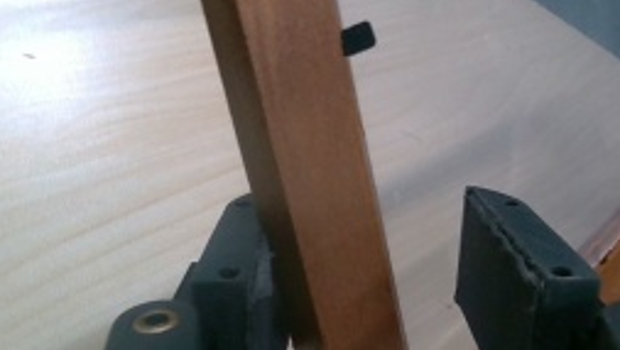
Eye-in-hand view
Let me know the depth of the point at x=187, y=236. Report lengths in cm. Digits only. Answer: 20.0
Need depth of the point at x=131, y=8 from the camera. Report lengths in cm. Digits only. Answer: 29.8
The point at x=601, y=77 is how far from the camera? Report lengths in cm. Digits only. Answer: 18.4
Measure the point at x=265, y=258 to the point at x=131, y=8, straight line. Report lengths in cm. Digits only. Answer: 26.0
